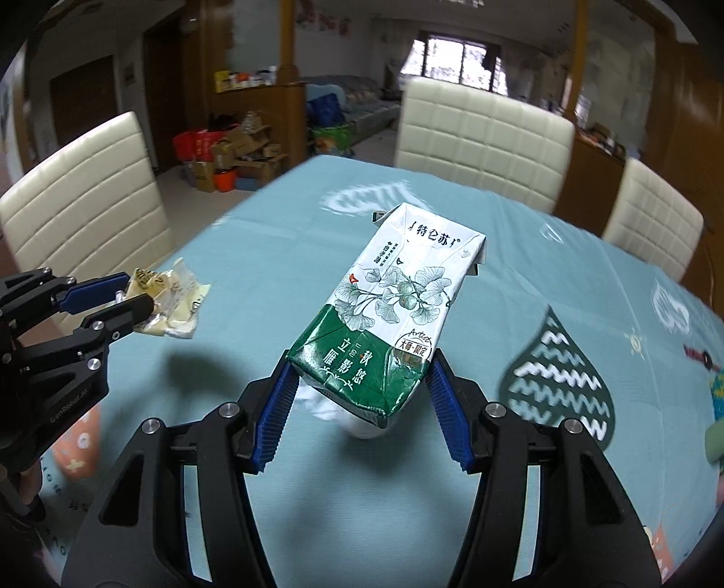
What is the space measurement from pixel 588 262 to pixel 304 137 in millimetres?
2261

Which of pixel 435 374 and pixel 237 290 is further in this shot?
pixel 237 290

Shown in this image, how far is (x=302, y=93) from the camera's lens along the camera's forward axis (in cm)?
174.6

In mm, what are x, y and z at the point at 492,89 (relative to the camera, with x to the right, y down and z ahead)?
(2529, -3875, 3911)

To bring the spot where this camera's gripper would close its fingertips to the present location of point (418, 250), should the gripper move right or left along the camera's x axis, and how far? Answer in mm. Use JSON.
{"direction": "right", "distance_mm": 26}

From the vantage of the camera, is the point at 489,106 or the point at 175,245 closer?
the point at 489,106

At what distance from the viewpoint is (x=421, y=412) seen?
18.6cm

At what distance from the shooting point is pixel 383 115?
3.425 m

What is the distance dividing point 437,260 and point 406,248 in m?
0.016

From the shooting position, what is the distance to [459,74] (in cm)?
399.7

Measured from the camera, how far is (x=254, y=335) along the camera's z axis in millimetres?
227

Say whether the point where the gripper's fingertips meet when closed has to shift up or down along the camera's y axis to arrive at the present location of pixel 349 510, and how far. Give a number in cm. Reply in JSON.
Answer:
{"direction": "down", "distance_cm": 10.2}

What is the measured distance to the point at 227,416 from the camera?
0.225ft

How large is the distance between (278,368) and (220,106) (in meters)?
2.722

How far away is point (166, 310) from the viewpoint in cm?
14.1

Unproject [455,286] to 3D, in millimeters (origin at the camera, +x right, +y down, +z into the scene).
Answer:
(41, -2, 117)

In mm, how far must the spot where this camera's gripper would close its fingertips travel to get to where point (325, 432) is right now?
80

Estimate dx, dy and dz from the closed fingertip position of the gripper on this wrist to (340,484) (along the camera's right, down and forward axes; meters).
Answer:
(-0.014, 0.088, 0.019)

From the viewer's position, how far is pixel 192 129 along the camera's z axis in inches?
78.32

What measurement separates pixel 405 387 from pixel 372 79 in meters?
5.967

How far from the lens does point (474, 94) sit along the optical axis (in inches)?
18.07

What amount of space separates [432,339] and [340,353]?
1.41 inches

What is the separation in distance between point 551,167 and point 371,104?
4125 millimetres

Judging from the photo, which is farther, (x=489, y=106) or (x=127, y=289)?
(x=489, y=106)

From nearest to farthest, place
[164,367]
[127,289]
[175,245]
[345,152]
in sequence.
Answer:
[127,289]
[164,367]
[175,245]
[345,152]

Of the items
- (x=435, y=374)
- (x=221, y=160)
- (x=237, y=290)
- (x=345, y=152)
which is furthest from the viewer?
(x=345, y=152)

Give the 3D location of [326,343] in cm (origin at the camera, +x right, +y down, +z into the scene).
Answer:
(-1.3, 2.0, 10.3)
